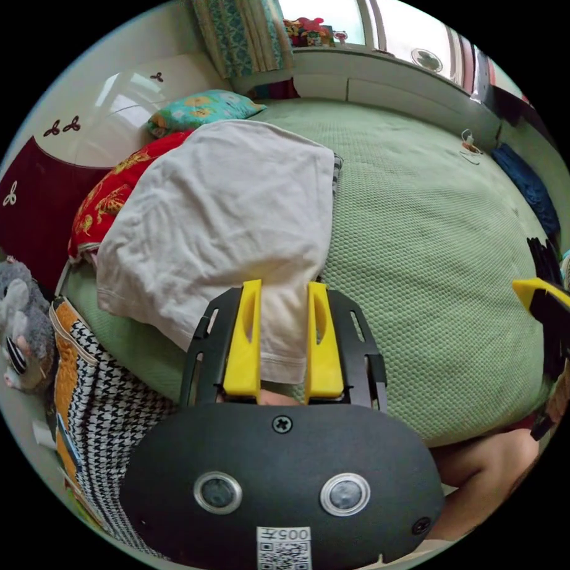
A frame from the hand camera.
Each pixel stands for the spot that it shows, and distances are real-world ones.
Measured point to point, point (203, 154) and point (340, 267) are 259 millimeters apart.
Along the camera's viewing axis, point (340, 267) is 215 millimeters out.
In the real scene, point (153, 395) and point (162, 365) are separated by 276 millimeters, point to point.
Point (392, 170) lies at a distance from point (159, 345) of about 576 millimeters.
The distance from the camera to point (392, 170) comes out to 301 millimeters.
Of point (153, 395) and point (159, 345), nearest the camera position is point (159, 345).
